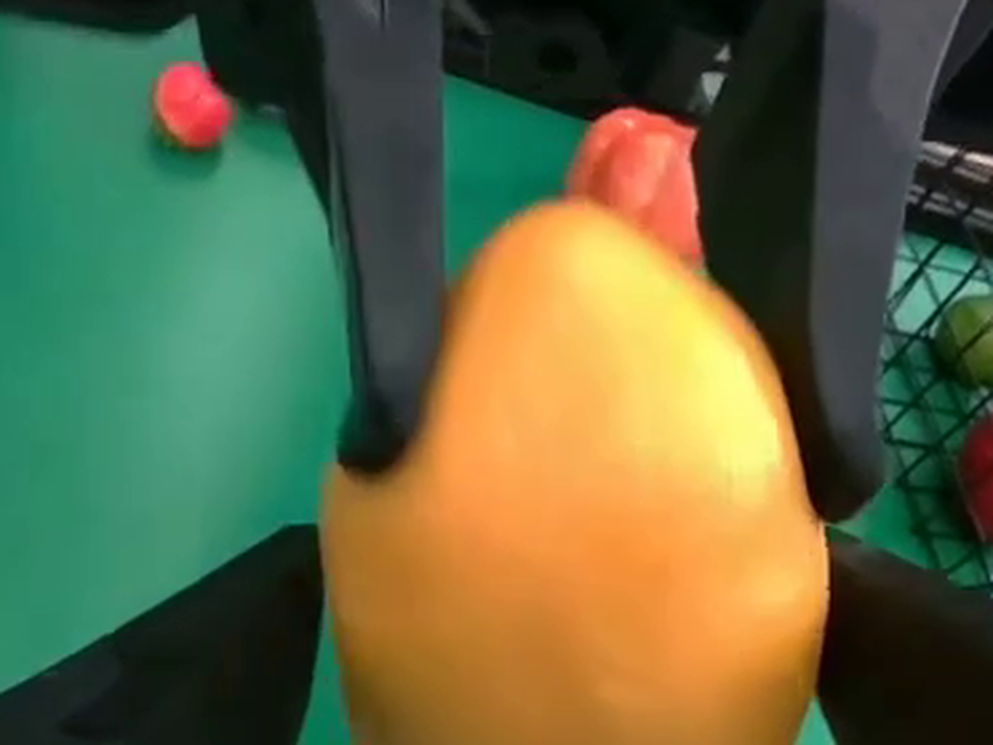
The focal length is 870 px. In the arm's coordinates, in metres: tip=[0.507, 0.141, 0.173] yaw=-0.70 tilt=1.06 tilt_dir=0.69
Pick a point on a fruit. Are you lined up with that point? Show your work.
Fruit: at (564, 591)
Where the gripper would land if it went straight down: (577, 572)
Error right in the image ≈ -0.012 m
Error up in the image ≈ -0.017 m
Image right, in the arm's axes = (cos(yaw), sin(yaw)) = (cos(-0.70), sin(-0.70)) = (0.765, -0.644)
Image up, in the arm's axes = (-sin(yaw), cos(yaw)) = (0.644, 0.765)
Move = error right × image right + error up × image up = -0.012 × (0.765, -0.644) + (-0.017) × (0.644, 0.765) = (-0.020, -0.005) m
Target = tip + move = (0.507, 0.141) + (-0.020, -0.005) = (0.487, 0.136) m
Length of the move = √((-0.020)² + (-0.005)²) = 0.021 m
Lined up (within 0.02 m)? 0.021 ≥ 0.02, so no
